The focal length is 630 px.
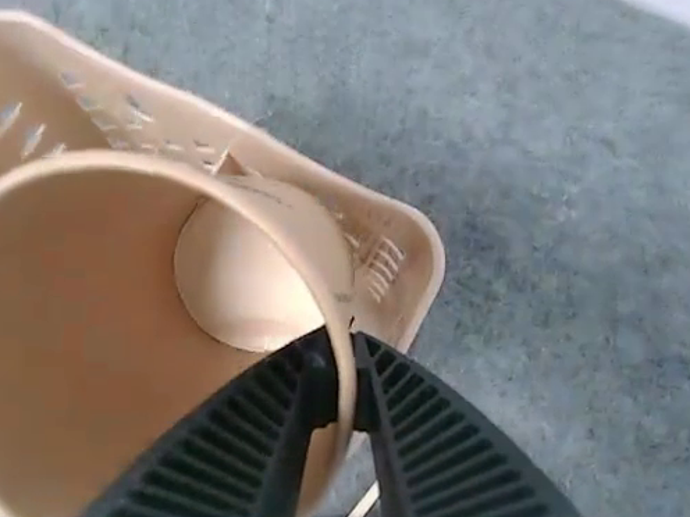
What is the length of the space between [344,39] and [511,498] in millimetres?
321

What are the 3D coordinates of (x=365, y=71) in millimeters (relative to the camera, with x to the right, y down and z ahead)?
(12, -107, 359)

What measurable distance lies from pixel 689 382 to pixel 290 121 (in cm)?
25.1

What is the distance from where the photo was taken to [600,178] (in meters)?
0.346

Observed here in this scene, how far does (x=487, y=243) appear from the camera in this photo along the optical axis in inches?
13.24

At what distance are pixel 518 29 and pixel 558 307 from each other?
0.166 m

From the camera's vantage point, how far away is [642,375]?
1.052 ft

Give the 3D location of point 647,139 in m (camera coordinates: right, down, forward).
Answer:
(0.171, -0.067, 0.351)

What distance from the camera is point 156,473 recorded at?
91mm

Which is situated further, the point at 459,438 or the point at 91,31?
the point at 91,31

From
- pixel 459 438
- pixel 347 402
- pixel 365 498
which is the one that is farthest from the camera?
pixel 365 498

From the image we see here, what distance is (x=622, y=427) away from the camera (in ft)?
1.032

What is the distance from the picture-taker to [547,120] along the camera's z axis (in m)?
0.353

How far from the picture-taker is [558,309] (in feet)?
1.077

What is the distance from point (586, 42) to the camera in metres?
0.365

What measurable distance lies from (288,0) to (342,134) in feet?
0.294

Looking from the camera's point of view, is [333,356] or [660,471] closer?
[333,356]

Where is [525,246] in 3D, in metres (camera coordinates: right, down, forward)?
(0.097, -0.006, 0.336)

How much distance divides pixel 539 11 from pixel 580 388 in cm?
21.9

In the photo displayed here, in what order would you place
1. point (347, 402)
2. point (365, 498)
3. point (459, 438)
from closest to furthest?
point (459, 438) < point (347, 402) < point (365, 498)

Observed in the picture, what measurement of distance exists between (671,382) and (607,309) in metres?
0.048

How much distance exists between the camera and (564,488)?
0.308 metres

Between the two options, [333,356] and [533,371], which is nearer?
[333,356]
